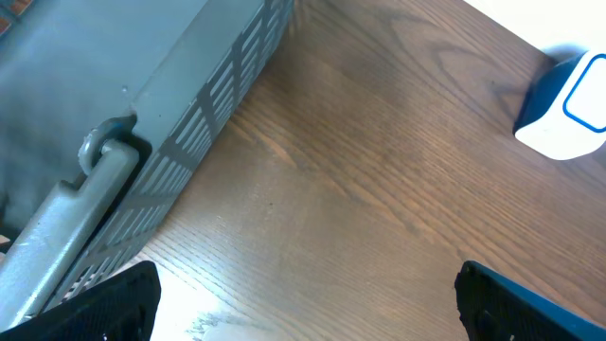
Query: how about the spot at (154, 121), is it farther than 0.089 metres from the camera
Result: Yes
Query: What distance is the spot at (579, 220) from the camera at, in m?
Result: Around 0.446 metres
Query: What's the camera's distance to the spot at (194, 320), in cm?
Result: Around 34.7 centimetres
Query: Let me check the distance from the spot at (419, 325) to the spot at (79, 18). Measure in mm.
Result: Around 560 millimetres
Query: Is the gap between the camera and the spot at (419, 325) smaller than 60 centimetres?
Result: Yes
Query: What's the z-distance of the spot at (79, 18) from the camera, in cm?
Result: Around 36.0 centimetres
